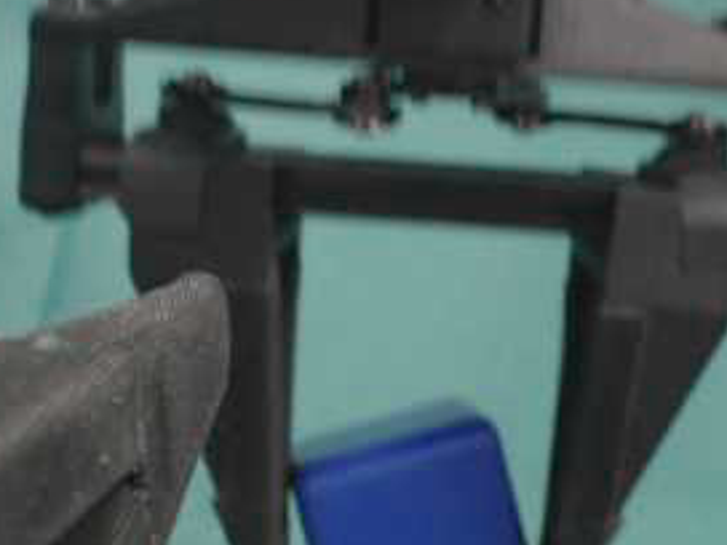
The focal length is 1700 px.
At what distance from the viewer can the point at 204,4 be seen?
0.256 m

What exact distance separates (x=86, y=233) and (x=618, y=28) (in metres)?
0.309

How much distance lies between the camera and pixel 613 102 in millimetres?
561

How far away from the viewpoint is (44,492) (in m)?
0.119

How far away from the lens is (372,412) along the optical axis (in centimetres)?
48.9

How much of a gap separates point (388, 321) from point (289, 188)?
246 millimetres

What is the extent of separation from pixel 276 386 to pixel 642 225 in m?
0.061

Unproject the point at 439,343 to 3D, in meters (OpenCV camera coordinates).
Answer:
(0.023, 0.021, 0.504)

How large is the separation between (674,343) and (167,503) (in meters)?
0.126

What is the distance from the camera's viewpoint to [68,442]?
0.404 ft

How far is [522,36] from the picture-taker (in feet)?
0.821

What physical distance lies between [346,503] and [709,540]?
217 millimetres

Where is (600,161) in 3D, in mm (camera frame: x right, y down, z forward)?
(76, -36, 543)

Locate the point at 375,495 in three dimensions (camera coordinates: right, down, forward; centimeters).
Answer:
(0.2, 3.5, 26.9)

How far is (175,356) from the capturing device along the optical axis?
149mm

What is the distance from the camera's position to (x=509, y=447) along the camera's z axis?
48.0 centimetres

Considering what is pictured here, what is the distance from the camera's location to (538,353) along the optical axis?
1.639ft
